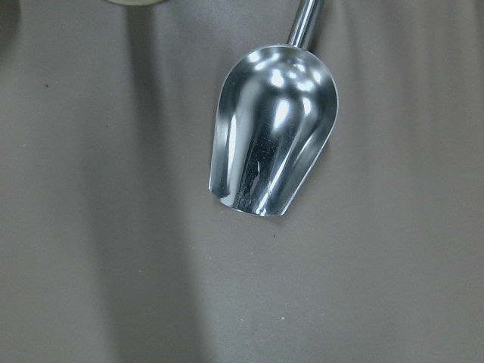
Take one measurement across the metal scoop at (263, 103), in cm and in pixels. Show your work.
True size: about 9.6 cm
Edges: (220, 96), (336, 115)
Size in pixels = sqrt((336 - 220)^2 + (115 - 96)^2) = 118 px
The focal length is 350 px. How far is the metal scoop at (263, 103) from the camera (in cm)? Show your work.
Distance = focal length * true size / size in pixels = 350 * 9.6 / 118 = 28.5 cm
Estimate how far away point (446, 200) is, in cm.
33.0
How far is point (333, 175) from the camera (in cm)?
32.7
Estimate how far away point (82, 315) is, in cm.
33.1
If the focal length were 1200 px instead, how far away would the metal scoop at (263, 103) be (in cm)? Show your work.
Distance = focal length * true size / size in pixels = 1200 * 9.6 / 118 = 97.6 cm
